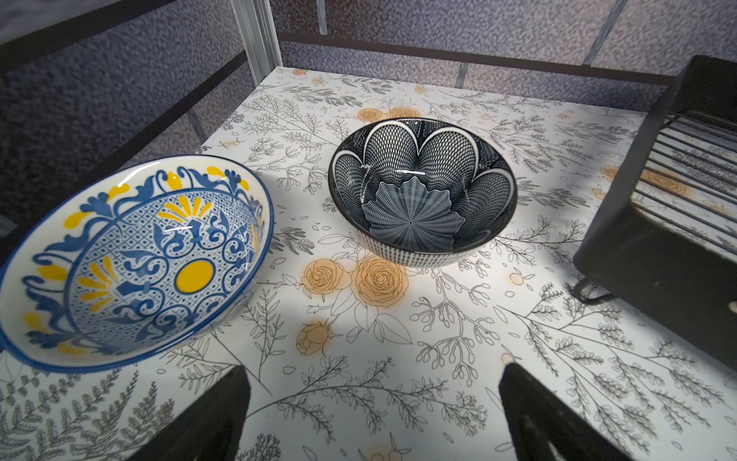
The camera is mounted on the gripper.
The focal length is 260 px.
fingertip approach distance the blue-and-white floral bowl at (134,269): 7.3 centimetres.
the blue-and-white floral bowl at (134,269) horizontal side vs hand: Left.
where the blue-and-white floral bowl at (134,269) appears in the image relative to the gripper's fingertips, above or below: Above.
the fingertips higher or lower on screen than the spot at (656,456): Higher.
